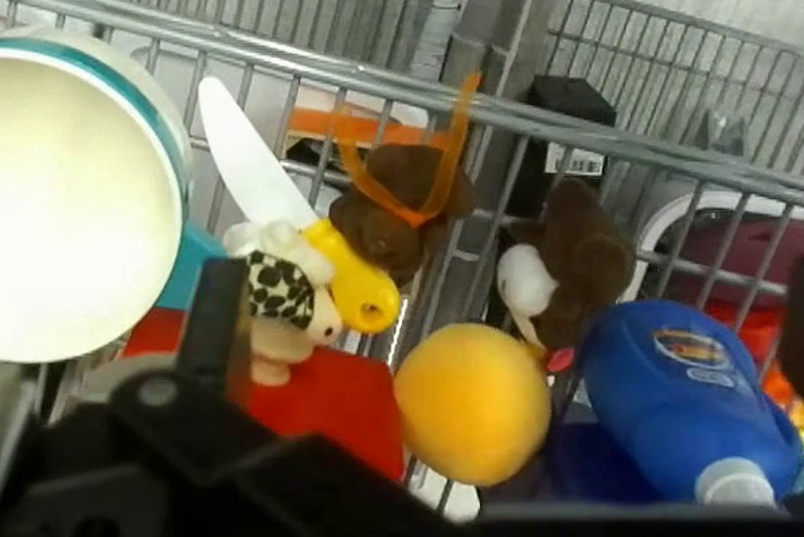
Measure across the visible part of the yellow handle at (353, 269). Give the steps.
Physical size ≈ 5.2 cm
Opposite edges: (332, 225), (382, 330)
Apparent size = √((382 - 332)² + (330 - 225)²) = 116 px
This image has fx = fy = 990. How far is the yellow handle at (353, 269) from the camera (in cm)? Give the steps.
Distance = focal length · physical size / apparent size = 990 · 5.2 / 116 = 44.4 cm
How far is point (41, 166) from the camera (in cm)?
42.4
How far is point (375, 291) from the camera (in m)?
0.425
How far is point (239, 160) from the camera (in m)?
0.420
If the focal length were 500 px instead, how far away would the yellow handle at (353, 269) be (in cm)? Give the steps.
Distance = focal length · physical size / apparent size = 500 · 5.2 / 116 = 22.4 cm
